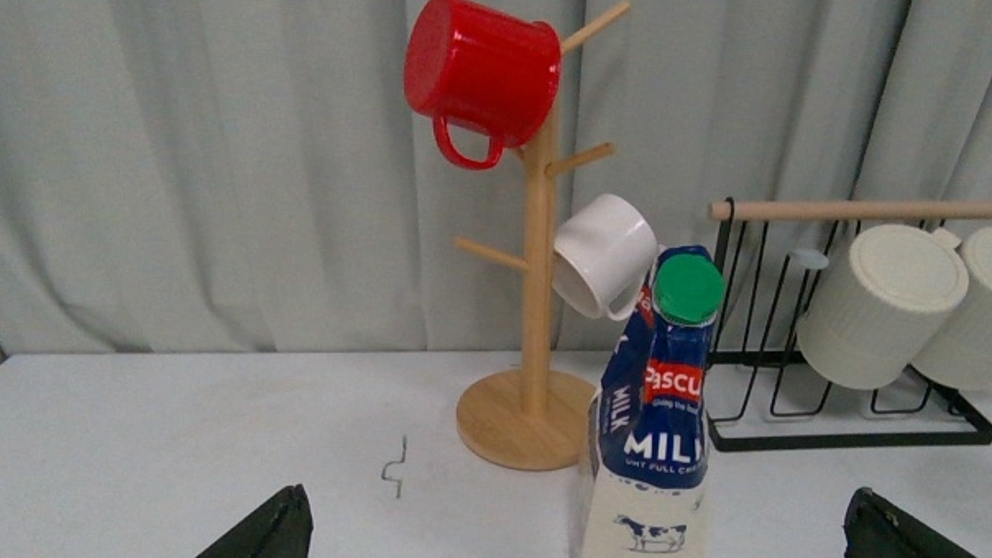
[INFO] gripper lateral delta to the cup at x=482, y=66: left by 0.021m
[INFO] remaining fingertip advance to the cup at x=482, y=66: 0.308m
